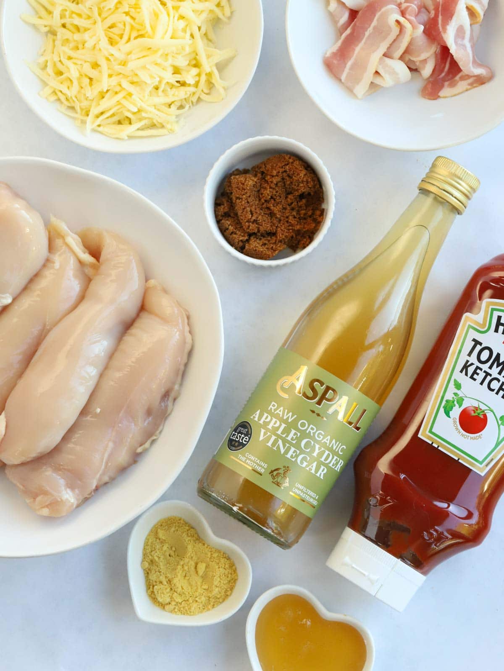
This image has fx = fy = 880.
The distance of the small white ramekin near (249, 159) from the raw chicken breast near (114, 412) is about 20 cm.
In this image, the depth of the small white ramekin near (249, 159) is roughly 61 cm.
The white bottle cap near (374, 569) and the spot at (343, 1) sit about 37 cm from each other.
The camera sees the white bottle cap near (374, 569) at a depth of 55 cm.
